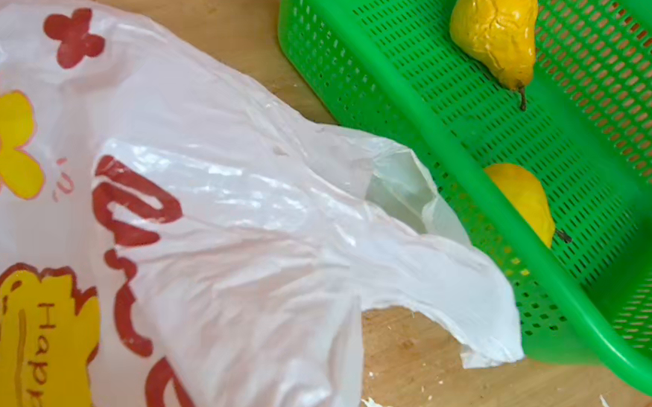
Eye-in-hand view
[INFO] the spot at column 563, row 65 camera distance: 45.9 cm
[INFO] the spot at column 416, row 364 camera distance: 31.7 cm
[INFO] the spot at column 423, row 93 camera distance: 41.9 cm
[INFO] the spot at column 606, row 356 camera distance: 25.8 cm
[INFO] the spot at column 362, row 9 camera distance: 43.8 cm
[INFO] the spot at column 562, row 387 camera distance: 34.8 cm
